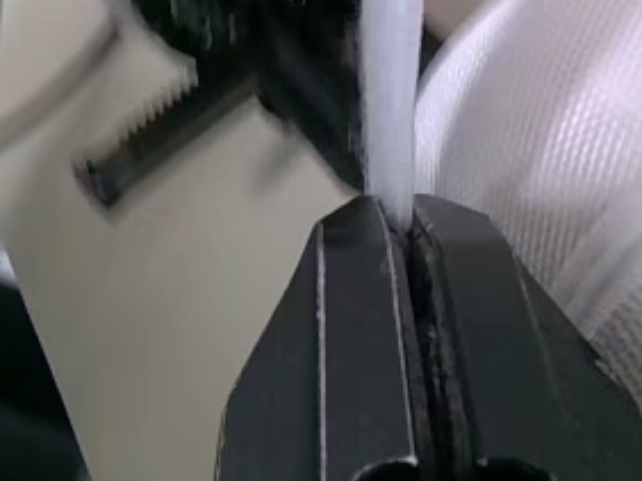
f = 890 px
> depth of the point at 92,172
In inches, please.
8.2
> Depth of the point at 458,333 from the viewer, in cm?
6.9
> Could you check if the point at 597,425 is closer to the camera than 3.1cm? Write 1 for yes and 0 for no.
0
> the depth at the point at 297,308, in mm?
75
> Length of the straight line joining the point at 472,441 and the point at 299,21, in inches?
5.2
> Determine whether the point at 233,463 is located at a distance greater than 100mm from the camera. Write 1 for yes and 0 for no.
0
